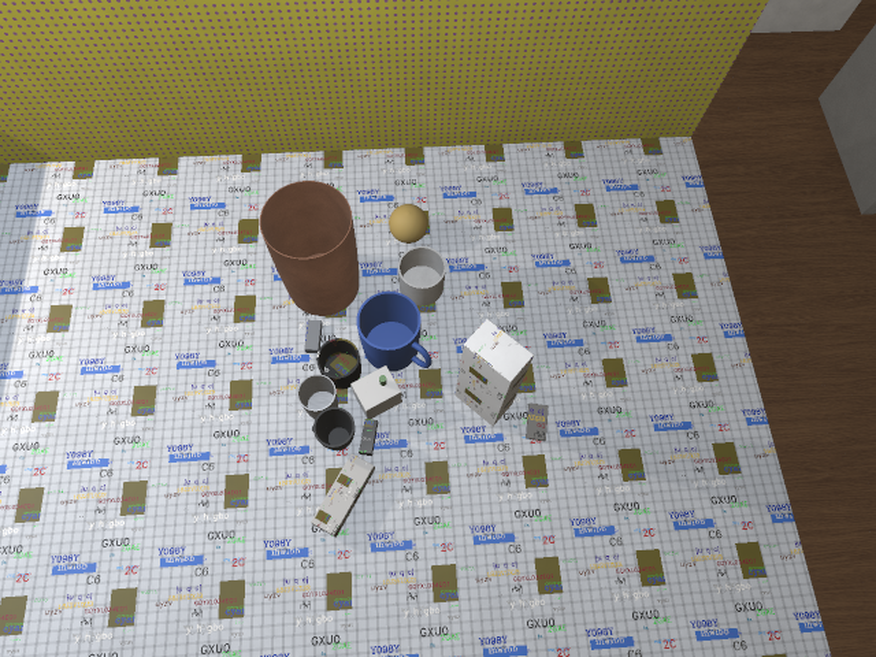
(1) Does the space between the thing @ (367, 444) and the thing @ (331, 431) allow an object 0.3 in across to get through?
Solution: Yes.
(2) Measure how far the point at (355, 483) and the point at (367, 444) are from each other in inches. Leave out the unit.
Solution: 2.6
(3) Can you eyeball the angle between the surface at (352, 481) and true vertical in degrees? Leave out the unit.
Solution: 90
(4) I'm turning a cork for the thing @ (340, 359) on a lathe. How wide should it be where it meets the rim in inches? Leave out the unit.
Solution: 2.4
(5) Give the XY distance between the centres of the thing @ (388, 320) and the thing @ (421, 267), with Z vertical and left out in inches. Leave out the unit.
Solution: 4.9
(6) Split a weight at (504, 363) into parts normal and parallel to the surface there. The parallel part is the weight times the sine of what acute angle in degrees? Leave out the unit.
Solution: 0
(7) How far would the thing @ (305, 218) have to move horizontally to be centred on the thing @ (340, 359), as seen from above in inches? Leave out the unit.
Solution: 6.5
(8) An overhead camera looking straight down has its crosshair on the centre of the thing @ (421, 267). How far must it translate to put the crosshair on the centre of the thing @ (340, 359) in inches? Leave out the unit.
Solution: 8.0
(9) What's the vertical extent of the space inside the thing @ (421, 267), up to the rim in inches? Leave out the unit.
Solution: 2.4
